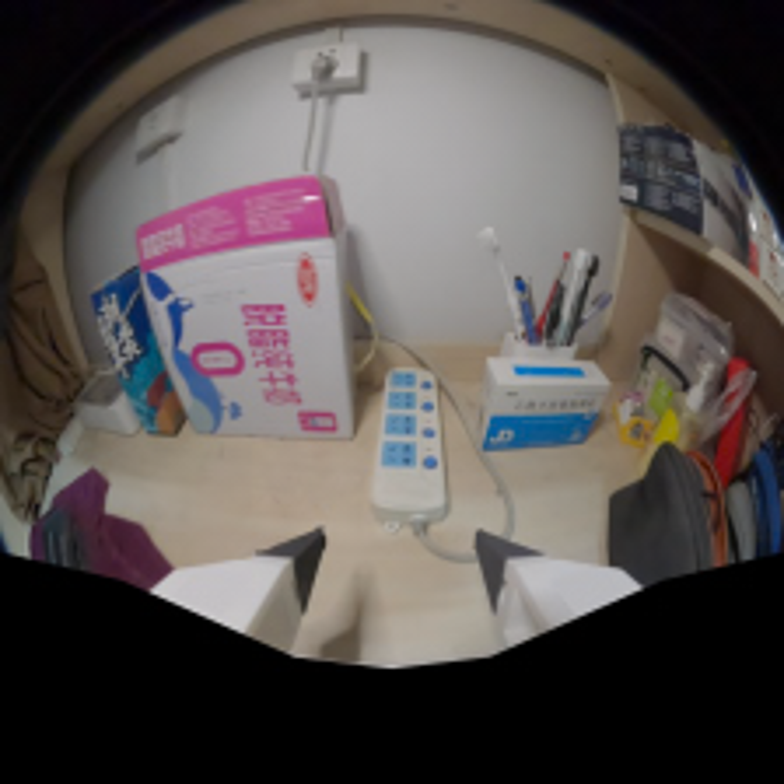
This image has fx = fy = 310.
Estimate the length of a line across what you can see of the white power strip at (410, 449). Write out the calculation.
Physical size ≈ 5.9 cm
Opposite edges: (379, 449), (439, 449)
Size in pixels = 439 − 379 = 60 px
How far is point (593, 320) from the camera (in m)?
0.434
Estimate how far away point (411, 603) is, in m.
0.204
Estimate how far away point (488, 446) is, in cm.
33.0
